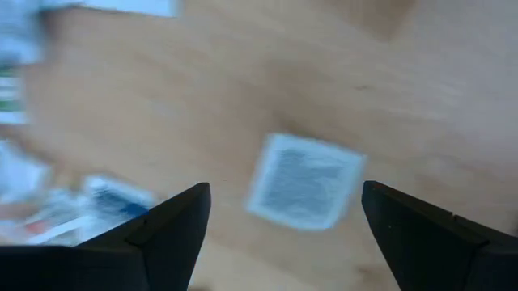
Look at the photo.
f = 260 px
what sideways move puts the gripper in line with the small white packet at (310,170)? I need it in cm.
1.7cm right
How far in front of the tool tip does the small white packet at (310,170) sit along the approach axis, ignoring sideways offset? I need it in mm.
36mm
